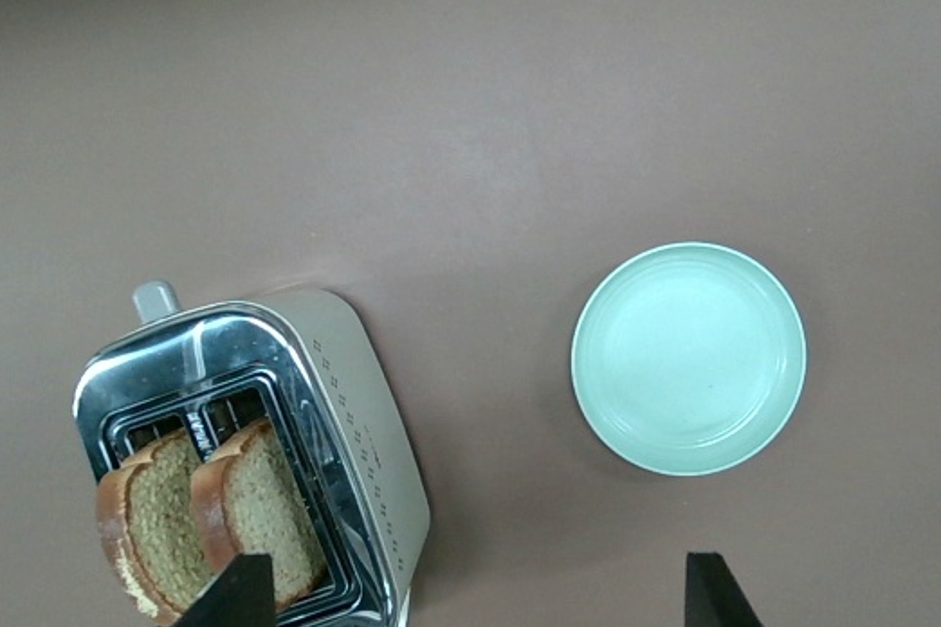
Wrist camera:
I'm aiming for the toaster at pixel column 287, row 357: left or right from here?
left

Forward gap along the gripper's pointing direction between gripper tips and the toaster at pixel column 287, row 357?
approx. 262 millimetres

How far sideways must you move the gripper to be aligned with the bread slice at pixel column 251, row 510?
left: 151 millimetres

Estimate how much forward motion is left before the fingertips draw level with the bread slice at pixel column 251, row 510.
approx. 235 millimetres

How far do you have to raise or lower the gripper, in its own frame, to point straight at the toaster at pixel column 287, row 357?
up: 6 millimetres

